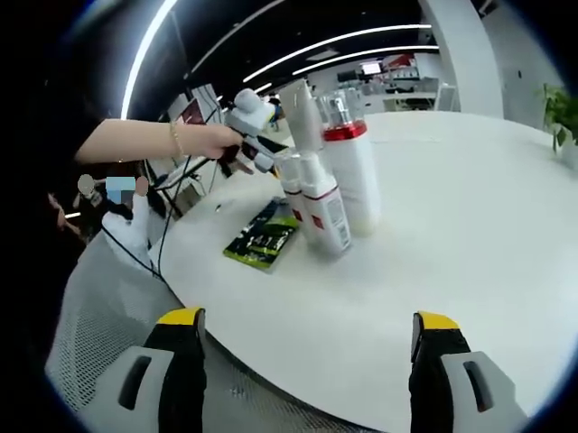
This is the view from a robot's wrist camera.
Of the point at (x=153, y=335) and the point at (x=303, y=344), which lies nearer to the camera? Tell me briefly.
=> The point at (x=153, y=335) is closer.
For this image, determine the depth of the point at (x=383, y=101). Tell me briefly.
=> Maybe 1817 millimeters.
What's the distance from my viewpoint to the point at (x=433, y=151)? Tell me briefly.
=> I'd say 342 millimeters.
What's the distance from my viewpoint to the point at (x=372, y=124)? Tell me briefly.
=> It's 681 millimeters away.
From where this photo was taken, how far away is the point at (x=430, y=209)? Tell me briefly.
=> I'd say 217 millimeters.
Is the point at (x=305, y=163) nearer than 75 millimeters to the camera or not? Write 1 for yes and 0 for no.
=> 0
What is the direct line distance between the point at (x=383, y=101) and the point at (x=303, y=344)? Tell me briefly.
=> They're about 2544 millimeters apart.
